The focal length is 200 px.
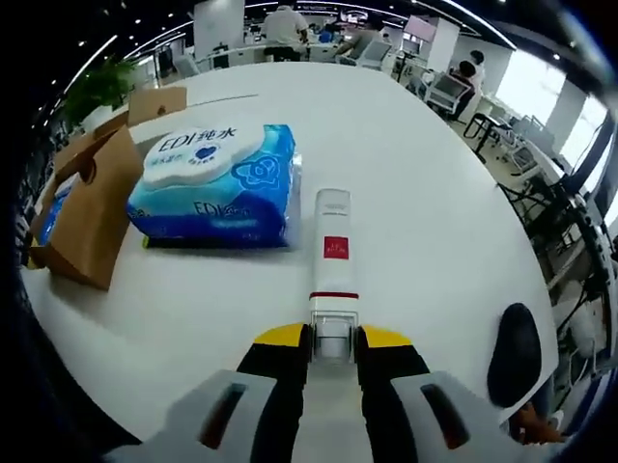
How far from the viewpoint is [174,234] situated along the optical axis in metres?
0.136

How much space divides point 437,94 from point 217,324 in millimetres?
3071

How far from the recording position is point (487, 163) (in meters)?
2.028

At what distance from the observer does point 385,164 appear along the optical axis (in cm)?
23.6

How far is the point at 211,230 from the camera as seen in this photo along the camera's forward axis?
135mm

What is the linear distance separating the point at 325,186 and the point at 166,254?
16.8cm

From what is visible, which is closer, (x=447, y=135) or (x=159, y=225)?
(x=159, y=225)

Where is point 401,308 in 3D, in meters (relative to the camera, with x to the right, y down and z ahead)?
(0.058, 0.055, 0.141)

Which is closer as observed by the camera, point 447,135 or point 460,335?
point 460,335

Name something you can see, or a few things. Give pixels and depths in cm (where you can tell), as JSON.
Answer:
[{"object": "long white tube", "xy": [331, 249], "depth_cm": 12.6}, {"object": "shoe box", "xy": [82, 197]}, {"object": "white table", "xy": [415, 163], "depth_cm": 24.8}]

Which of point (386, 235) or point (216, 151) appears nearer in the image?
point (216, 151)

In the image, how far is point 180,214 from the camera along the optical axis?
0.400 feet

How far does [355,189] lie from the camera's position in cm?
20.3

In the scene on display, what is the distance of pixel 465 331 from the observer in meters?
0.130

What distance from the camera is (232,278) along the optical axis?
141 mm

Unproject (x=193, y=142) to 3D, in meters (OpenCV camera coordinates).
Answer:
(-0.102, -0.073, 0.122)

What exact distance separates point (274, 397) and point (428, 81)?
332.2 centimetres

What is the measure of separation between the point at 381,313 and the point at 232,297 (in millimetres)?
110
